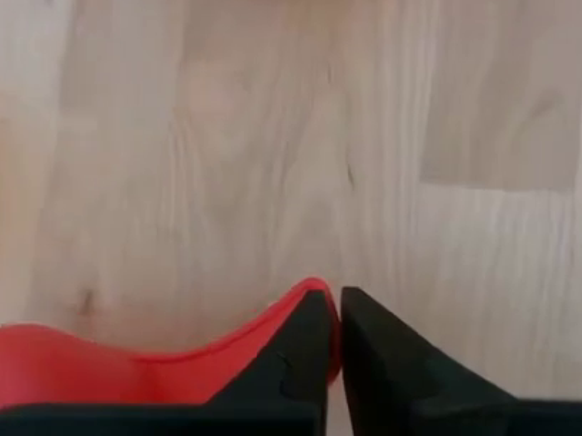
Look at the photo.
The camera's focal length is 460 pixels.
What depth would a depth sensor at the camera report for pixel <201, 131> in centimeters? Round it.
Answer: About 17 cm from the camera.
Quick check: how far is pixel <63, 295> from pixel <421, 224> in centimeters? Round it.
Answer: I'd say 13 cm.
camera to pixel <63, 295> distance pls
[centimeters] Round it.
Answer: Somewhere near 17 cm.
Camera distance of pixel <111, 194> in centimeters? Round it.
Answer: 17 cm or so.
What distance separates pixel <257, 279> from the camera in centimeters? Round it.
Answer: Somewhere near 16 cm.
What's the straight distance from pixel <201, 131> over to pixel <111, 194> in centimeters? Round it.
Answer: Straight line: 4 cm.
